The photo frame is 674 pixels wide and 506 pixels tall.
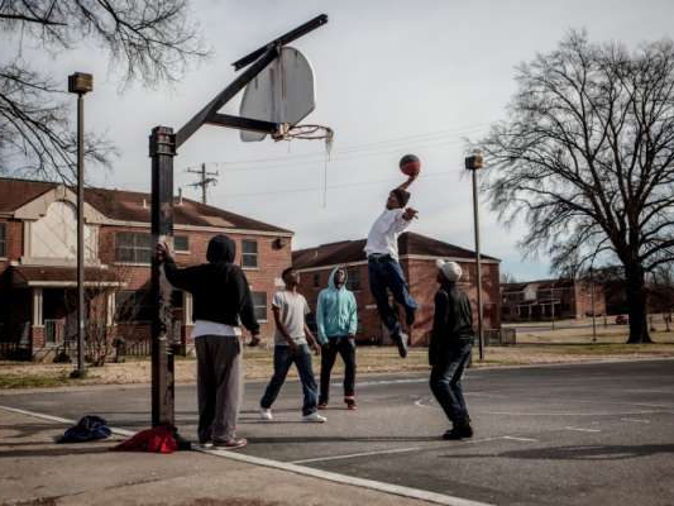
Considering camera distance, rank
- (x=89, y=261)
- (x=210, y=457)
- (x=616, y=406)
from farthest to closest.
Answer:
(x=89, y=261) > (x=616, y=406) > (x=210, y=457)

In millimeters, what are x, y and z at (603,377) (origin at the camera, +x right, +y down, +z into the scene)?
(6675, 3116, 18026)

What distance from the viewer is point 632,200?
1678 inches

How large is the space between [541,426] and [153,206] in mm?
5470

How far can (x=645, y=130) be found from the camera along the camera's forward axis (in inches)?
1664

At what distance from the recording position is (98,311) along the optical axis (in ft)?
97.2

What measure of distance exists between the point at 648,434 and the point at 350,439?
132 inches

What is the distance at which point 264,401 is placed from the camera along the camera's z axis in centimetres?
1037

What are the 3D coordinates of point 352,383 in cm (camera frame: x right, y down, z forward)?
(24, 206, 1137)

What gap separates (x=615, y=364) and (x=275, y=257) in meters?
23.8

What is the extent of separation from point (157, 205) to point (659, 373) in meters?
15.6

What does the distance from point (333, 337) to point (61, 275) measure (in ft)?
84.2

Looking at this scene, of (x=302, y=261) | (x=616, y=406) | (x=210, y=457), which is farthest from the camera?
(x=302, y=261)

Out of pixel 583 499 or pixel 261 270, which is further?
pixel 261 270

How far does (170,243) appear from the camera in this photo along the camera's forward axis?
8297 millimetres

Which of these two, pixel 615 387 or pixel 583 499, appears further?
pixel 615 387

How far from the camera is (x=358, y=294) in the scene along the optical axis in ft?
172

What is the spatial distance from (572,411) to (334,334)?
3.70m

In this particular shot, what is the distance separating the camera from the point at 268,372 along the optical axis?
890 inches

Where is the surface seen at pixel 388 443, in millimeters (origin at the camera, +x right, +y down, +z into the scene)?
(577, 2119, 8043)

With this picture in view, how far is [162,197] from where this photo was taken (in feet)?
27.5

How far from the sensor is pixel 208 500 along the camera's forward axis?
536 centimetres

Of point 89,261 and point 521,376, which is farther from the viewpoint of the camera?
point 89,261
